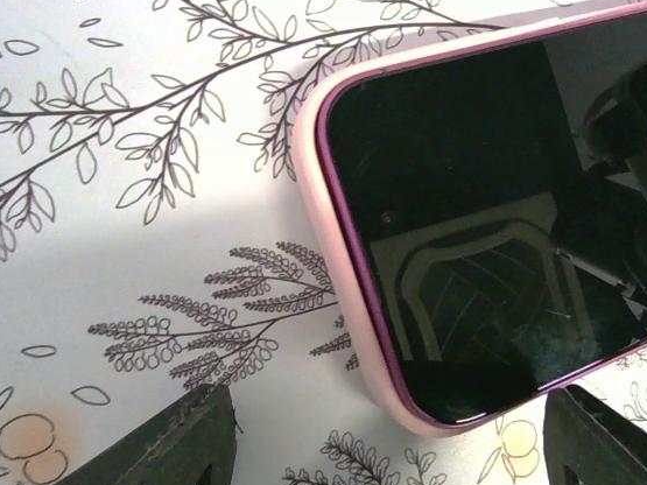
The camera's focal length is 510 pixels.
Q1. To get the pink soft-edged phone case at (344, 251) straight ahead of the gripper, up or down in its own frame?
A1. up

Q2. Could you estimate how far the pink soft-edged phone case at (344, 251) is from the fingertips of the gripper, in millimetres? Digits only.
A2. 32

